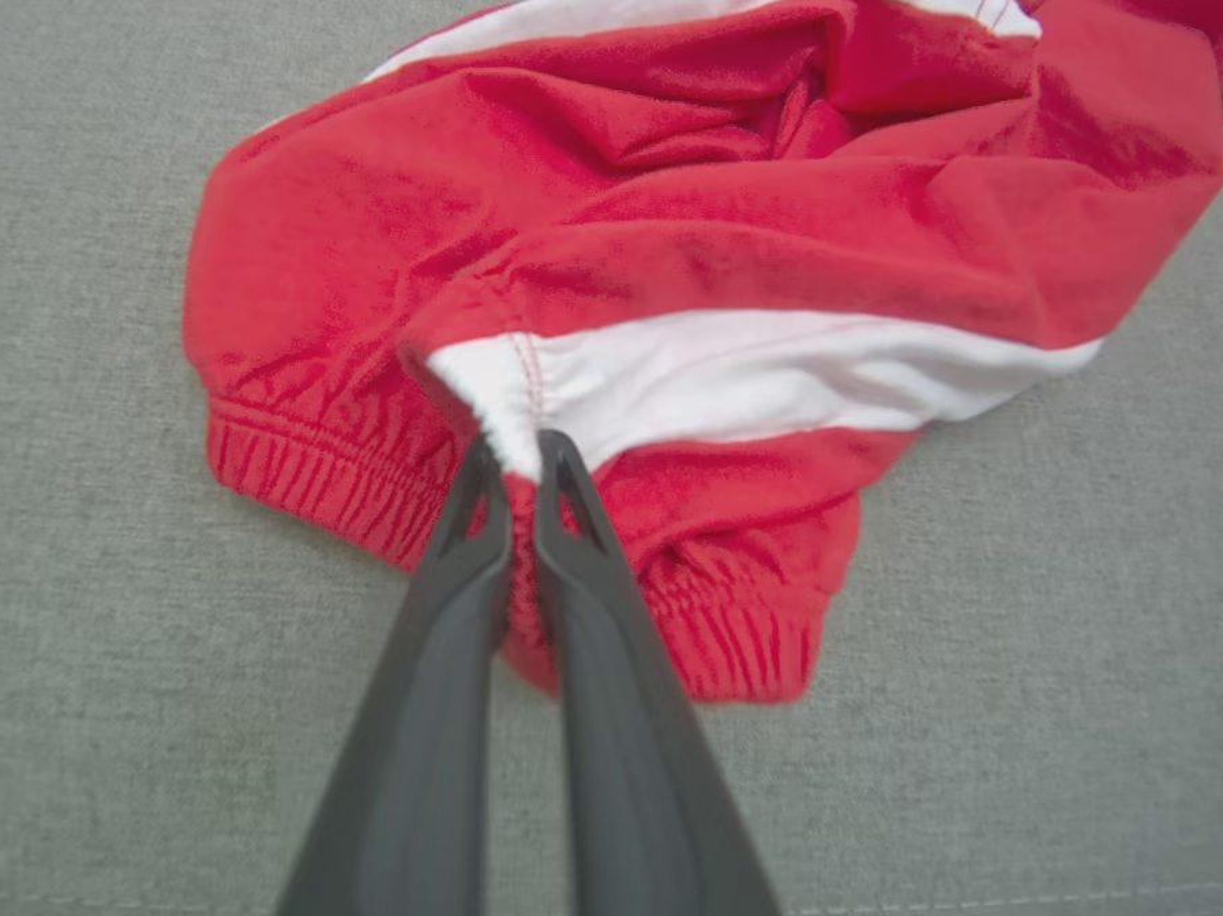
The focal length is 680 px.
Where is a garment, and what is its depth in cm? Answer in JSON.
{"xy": [775, 191], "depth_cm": 14.0}
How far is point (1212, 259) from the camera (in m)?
0.21
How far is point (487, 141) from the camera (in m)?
0.18
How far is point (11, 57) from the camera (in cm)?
20.8
